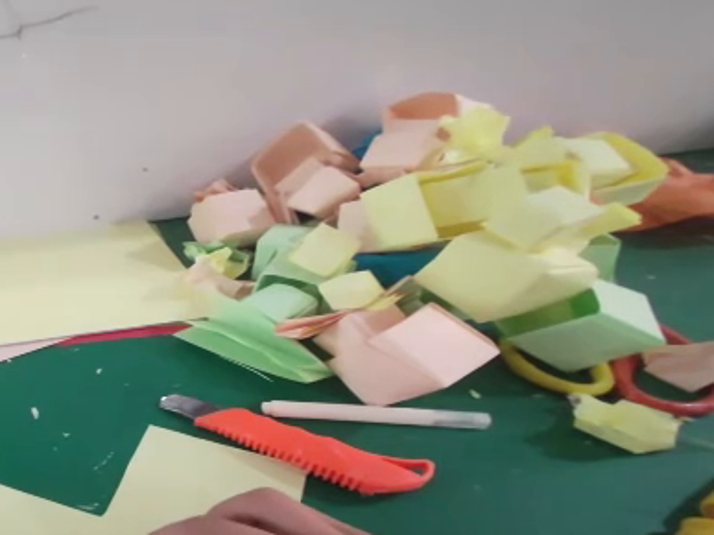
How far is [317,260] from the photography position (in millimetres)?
450

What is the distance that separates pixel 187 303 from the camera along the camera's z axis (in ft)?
1.574

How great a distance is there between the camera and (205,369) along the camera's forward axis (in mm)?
409

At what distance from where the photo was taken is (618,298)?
1.548 ft

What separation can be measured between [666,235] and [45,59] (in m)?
0.588

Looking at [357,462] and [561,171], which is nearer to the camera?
[357,462]

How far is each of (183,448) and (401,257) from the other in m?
0.263

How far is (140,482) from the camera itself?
1.002 feet

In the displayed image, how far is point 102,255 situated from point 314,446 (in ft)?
1.028

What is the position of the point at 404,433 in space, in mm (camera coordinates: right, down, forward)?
(29, 129, 396)

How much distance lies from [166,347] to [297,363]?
90 mm

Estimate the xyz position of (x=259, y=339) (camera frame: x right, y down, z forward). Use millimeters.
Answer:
(-55, 62, 419)

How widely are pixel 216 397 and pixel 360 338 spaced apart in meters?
0.097

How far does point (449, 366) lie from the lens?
38.7 cm

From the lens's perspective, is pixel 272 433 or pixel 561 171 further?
pixel 561 171

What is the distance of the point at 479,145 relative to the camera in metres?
0.556

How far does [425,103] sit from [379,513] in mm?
430

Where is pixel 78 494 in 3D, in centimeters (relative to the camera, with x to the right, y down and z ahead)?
(-13.1, 16.3, 28.5)

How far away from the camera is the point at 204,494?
31.3 cm

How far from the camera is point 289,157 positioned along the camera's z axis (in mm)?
598
